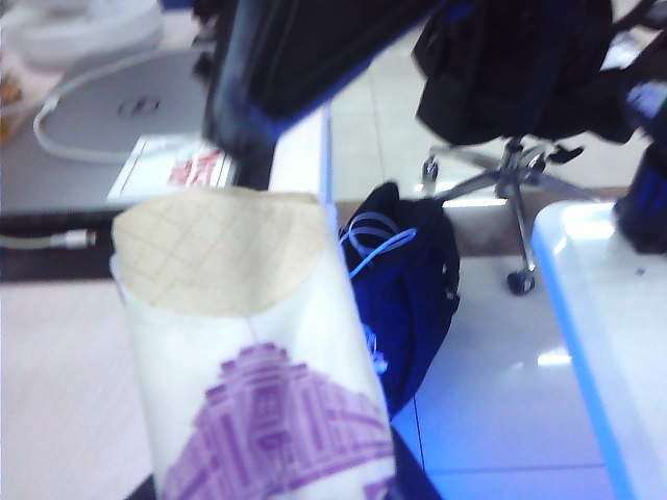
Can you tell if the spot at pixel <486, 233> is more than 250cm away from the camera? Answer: no
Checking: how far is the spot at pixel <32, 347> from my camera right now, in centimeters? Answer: 30.3cm
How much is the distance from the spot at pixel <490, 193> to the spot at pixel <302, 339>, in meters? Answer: 1.466m
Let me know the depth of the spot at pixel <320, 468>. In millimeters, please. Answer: 77mm
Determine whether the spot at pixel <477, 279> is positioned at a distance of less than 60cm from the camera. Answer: no
